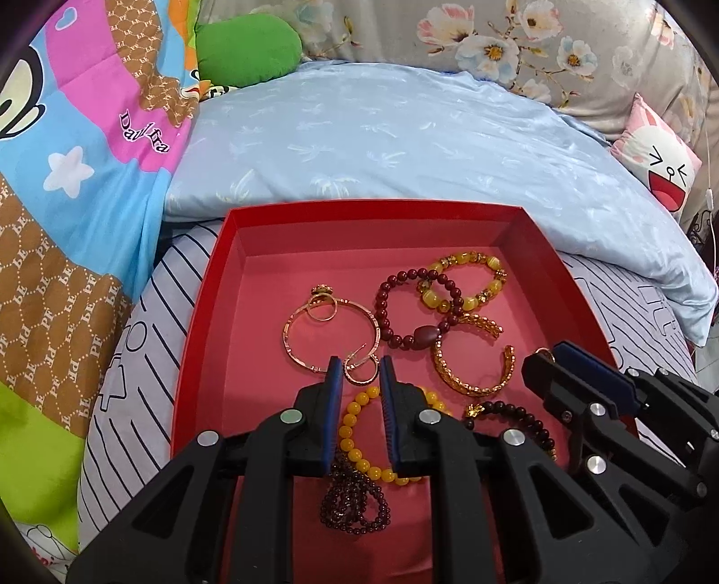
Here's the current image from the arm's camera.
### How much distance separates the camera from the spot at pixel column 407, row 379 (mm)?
158 millimeters.

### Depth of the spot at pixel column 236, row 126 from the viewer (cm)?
31.0 centimeters.

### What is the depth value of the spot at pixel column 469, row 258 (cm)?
21.8 centimeters.

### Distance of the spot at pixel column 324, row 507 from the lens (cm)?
10.7 centimeters.

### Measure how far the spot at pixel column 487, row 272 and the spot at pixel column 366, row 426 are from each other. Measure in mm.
157 millimeters.

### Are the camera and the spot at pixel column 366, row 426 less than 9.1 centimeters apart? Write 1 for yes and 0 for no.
0

